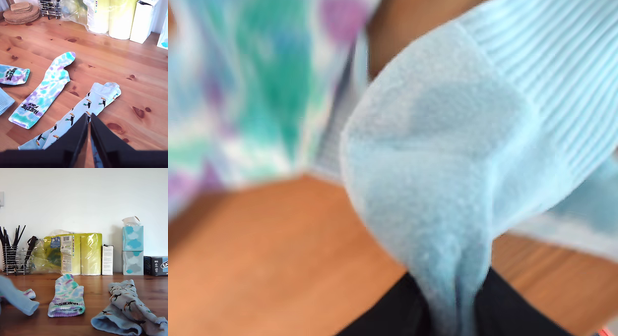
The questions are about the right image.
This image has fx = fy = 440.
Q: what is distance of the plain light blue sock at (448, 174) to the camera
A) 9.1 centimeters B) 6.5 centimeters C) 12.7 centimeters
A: C) 12.7 centimeters
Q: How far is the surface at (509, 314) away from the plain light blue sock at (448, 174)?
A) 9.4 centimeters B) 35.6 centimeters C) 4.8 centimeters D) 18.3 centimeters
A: C) 4.8 centimeters
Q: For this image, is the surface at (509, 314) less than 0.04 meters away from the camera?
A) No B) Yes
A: A) No
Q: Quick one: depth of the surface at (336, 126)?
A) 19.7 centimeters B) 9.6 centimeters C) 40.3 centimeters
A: A) 19.7 centimeters
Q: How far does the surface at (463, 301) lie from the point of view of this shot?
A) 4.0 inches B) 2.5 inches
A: A) 4.0 inches
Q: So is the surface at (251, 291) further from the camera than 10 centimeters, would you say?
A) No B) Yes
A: B) Yes
